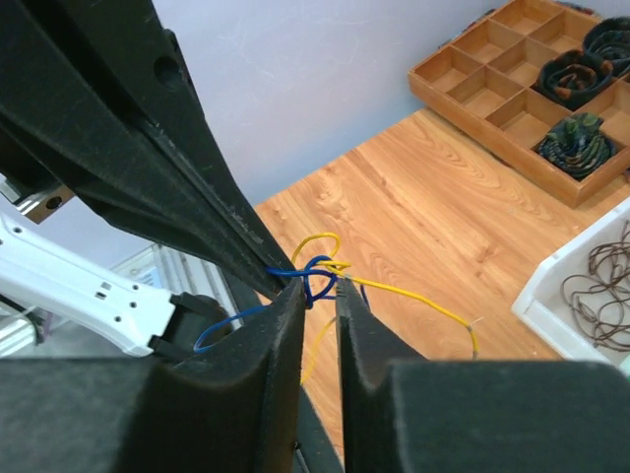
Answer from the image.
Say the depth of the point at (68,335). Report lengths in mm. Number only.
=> 689
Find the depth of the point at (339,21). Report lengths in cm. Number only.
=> 65.1
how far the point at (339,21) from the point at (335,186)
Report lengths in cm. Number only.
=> 25.7
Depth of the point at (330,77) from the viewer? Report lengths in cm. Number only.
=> 70.1
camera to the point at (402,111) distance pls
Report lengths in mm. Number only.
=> 808
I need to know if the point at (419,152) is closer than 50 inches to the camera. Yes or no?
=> Yes.
